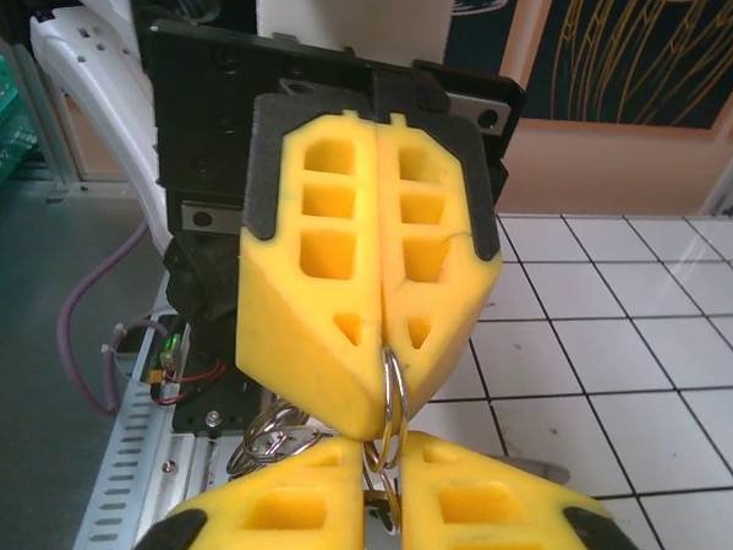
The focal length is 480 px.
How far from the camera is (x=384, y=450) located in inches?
3.18

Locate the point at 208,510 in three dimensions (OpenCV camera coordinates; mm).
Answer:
(-21, 32, 65)

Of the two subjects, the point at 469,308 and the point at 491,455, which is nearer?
the point at 469,308

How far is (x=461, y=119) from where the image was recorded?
11.5 centimetres

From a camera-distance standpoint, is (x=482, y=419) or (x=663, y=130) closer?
(x=482, y=419)

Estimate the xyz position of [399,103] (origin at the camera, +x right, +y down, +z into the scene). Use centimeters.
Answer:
(0.8, -4.0, 11.3)

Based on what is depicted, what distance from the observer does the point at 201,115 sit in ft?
0.398

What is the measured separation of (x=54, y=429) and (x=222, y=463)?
0.476 ft

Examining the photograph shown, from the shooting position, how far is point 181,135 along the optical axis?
12.4 cm

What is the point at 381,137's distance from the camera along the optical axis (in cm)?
10.5

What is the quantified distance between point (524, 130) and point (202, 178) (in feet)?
2.145

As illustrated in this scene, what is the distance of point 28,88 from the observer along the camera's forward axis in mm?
583

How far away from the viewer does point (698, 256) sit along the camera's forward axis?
25.96 inches

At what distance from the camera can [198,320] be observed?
39.3 centimetres

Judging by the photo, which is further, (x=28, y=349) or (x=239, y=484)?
(x=28, y=349)

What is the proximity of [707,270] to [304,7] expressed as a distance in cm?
70.0

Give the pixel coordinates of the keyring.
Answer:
(395, 404)

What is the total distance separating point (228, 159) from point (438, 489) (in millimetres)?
100
